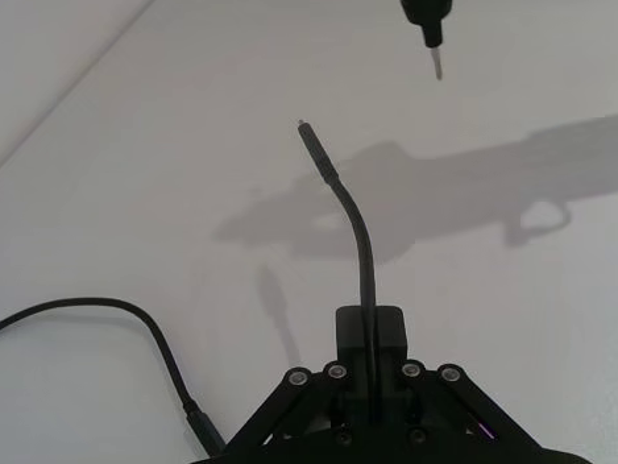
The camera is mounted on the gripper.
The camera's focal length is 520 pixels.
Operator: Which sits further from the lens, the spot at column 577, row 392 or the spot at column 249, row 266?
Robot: The spot at column 249, row 266.
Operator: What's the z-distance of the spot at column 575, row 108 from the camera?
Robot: 33.4 centimetres.
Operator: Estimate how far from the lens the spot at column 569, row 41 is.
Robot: 38.9 centimetres.
